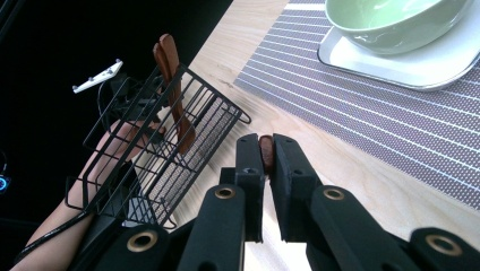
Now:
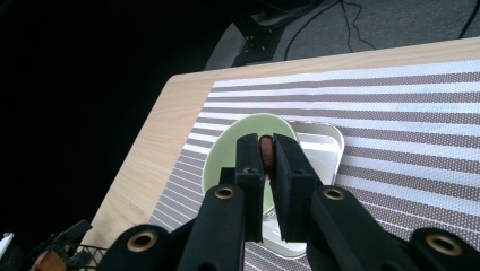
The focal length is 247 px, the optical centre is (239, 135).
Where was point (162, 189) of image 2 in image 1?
[255, 49]
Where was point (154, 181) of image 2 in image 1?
[246, 42]
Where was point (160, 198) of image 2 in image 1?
[251, 56]
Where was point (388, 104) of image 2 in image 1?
out of view
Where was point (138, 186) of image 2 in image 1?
[228, 49]
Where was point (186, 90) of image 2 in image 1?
out of view
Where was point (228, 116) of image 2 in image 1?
out of view
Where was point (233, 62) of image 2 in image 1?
out of view
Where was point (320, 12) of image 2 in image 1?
out of view
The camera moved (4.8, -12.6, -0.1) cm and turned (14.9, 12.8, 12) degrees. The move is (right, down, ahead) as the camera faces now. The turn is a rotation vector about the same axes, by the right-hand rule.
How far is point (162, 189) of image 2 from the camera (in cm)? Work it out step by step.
In image 1: (255, 49)
Lens distortion: small
With the camera's turn undone = (255, 49) rotated by (-14.9, -12.8, -12) degrees = (189, 120)
Disparity in y = 120 - 189 = -69 px
Pixels from centre = 120 - 135 = -15 px
Depth = (focal length * move down - pixels from centre * move ahead) / disparity = (247 * (-12.6) - (-15) * (-0.1)) / (-69) = (-3112.2 - 1.5) / (-69) = -3113.7 / (-69) = 45.1 cm
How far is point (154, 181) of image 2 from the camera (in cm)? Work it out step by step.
In image 1: (246, 42)
Lens distortion: small
With the camera's turn undone = (246, 42) rotated by (-14.9, -12.8, -12) degrees = (179, 115)
Disparity in y = 115 - 181 = -66 px
Pixels from centre = 115 - 135 = -20 px
Depth = (focal length * move down - pixels from centre * move ahead) / disparity = (247 * (-12.6) - (-20) * (-0.1)) / (-66) = (-3112.2 - 2) / (-66) = -3114.2 / (-66) = 47.2 cm
